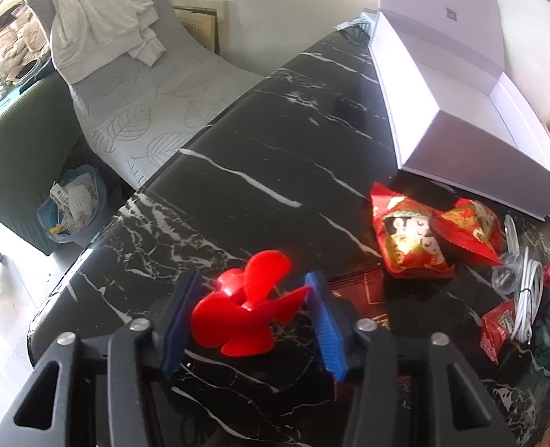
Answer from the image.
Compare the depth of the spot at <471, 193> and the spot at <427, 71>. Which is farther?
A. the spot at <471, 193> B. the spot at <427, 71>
B
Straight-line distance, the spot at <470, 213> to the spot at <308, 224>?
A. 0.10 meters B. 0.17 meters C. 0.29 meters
A
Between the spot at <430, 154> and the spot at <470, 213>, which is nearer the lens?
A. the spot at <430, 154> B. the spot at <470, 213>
B
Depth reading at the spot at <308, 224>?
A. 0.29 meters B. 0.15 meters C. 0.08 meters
B
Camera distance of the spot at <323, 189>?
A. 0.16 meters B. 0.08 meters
A
